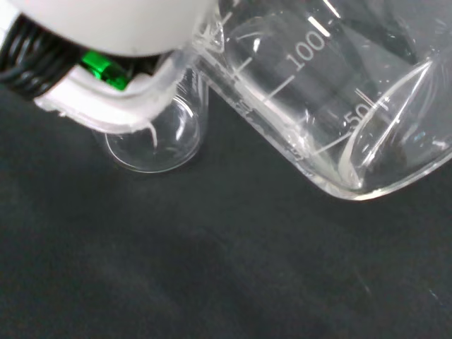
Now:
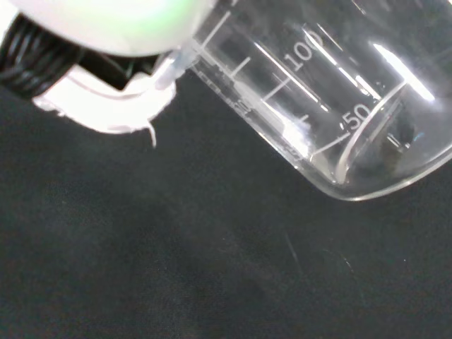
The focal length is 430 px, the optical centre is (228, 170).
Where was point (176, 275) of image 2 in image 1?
[232, 317]
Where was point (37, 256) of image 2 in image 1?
[88, 302]
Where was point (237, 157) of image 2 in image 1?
[288, 187]
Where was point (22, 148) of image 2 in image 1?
[74, 197]
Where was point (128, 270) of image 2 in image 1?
[181, 314]
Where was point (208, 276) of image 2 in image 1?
[269, 317]
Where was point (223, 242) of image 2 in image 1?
[282, 278]
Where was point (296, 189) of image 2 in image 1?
[359, 216]
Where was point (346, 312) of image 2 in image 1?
out of view
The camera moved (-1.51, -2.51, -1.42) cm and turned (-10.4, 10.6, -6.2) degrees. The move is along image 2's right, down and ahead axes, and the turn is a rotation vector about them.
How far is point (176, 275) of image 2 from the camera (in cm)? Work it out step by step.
Match in image 1: (232, 317)
Lens distortion: small
Corrected for the turn = (232, 317) rotated by (10.4, -10.6, 6.2) degrees = (142, 231)
Parallax in y = 231 - 275 = -44 px
Pixels from centre = 231 - 170 = 61 px
Depth = (focal length * move down - pixels from centre * move ahead) / parallax = (430 * (-2.51) - 61 * (-1.42)) / (-44) = (-1079.3 - (-86.62)) / (-44) = -992.68 / (-44) = 22.6 cm
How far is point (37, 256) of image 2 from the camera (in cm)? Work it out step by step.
Match in image 1: (88, 302)
Lens distortion: small
Corrected for the turn = (88, 302) rotated by (10.4, -10.6, 6.2) degrees = (-10, 207)
Parallax in y = 207 - 256 = -49 px
Pixels from centre = 207 - 170 = 37 px
Depth = (focal length * move down - pixels from centre * move ahead) / parallax = (430 * (-2.51) - 37 * (-1.42)) / (-49) = (-1079.3 - (-52.54)) / (-49) = -1026.76 / (-49) = 21.0 cm
